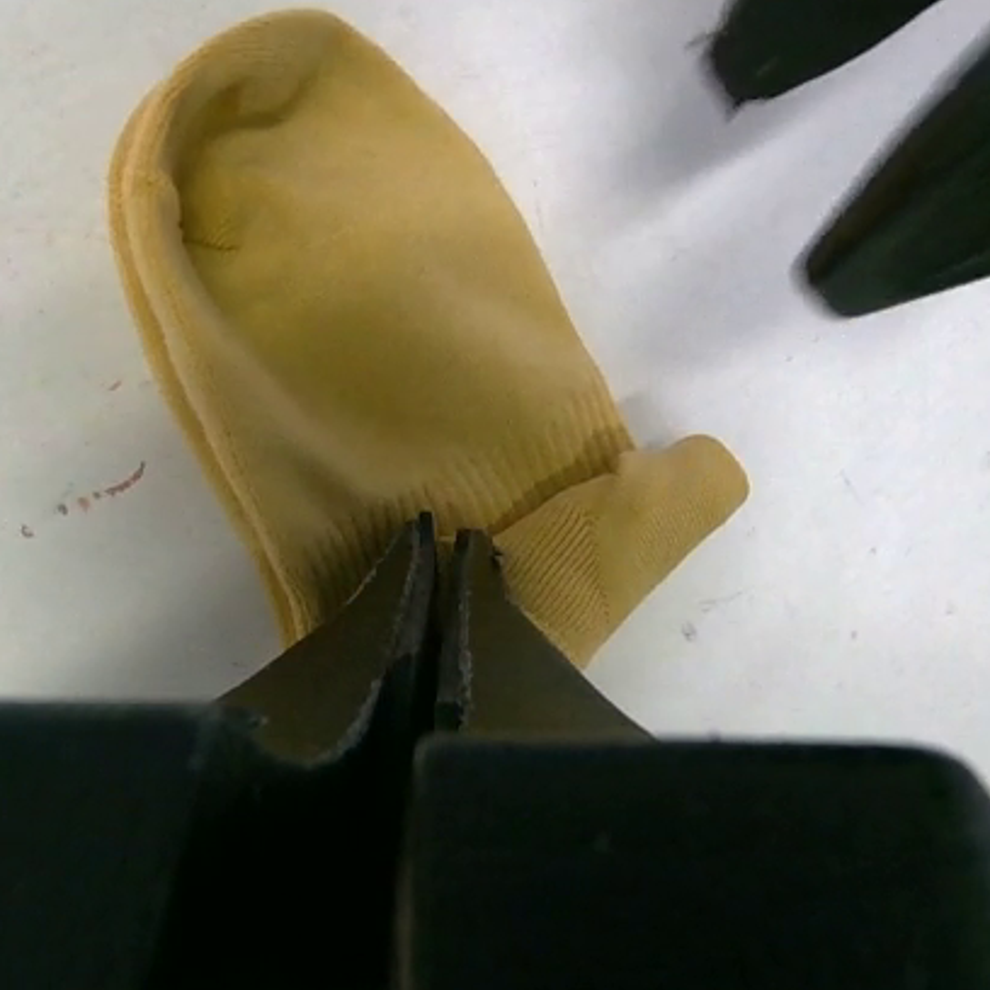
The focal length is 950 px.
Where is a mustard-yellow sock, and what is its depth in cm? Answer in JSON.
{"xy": [365, 350], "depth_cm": 14.7}
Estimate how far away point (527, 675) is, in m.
0.088
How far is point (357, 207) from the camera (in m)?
0.147
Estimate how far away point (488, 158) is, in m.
0.171
